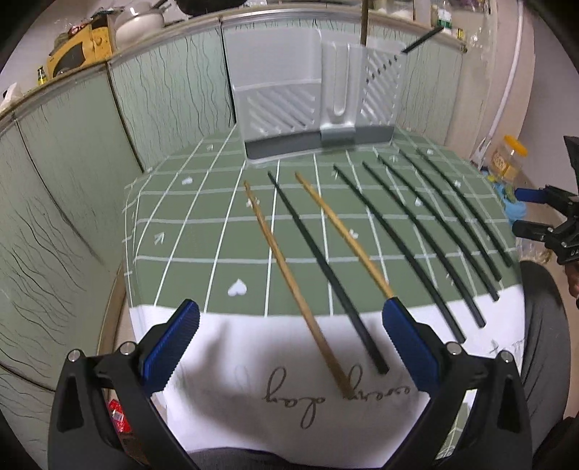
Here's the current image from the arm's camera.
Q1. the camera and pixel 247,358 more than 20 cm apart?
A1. no

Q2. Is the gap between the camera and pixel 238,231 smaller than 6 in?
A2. no

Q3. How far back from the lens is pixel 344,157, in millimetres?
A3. Close to 290 mm.

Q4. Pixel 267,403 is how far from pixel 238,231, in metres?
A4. ~0.15 m

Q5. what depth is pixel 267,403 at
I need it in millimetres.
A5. It's about 112 mm away.

